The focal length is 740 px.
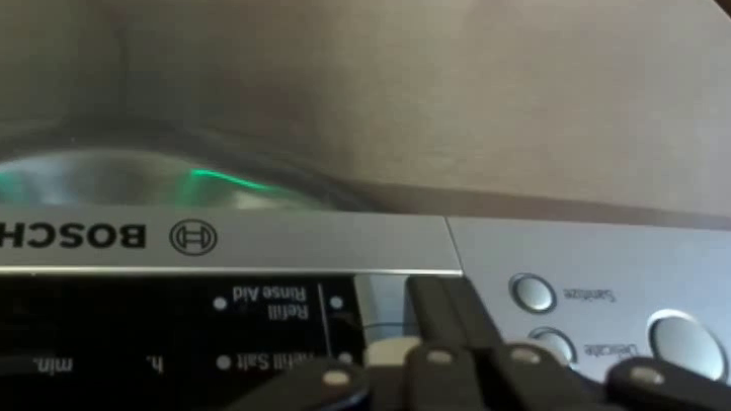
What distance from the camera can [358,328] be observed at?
0.180 m

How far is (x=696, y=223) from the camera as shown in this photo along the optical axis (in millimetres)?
258

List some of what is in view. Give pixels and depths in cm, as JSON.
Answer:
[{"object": "black display", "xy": [88, 392], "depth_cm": 15.2}, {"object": "silver button", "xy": [383, 298], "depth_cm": 18.7}]

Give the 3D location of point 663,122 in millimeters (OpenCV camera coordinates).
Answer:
(114, -32, 297)

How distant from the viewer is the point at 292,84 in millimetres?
259

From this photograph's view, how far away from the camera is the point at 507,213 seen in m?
0.240

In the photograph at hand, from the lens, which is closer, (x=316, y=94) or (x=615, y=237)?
(x=615, y=237)

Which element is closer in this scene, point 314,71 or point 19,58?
point 19,58

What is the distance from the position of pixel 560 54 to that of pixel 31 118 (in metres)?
0.209

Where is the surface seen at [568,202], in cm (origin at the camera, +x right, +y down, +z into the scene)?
(6.6, -0.1, 25.0)

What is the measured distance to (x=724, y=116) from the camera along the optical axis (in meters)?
0.311

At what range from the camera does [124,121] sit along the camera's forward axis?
0.225 metres

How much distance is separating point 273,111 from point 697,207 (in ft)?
0.487

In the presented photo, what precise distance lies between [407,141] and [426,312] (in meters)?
0.113

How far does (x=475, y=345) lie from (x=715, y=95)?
23.6 cm

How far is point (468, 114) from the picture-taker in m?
0.271

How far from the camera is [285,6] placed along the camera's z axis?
293 mm

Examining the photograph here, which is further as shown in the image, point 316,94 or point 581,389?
point 316,94
